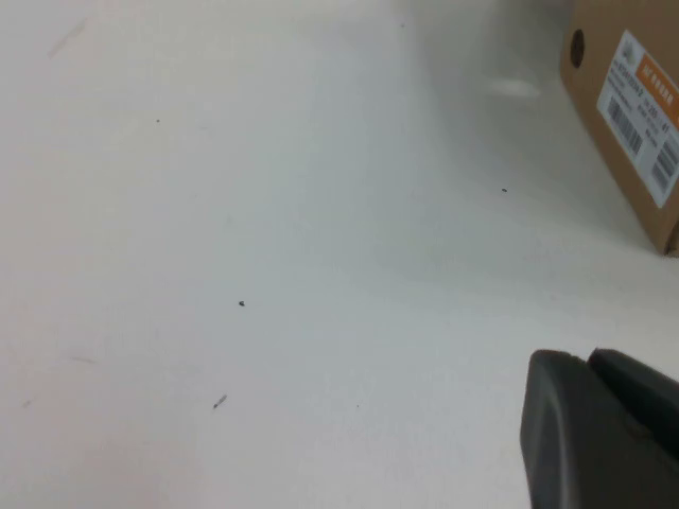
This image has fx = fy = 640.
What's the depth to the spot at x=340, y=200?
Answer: 342 mm.
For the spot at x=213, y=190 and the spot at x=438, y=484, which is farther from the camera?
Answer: The spot at x=213, y=190.
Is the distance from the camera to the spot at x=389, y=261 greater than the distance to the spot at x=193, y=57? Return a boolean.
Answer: False
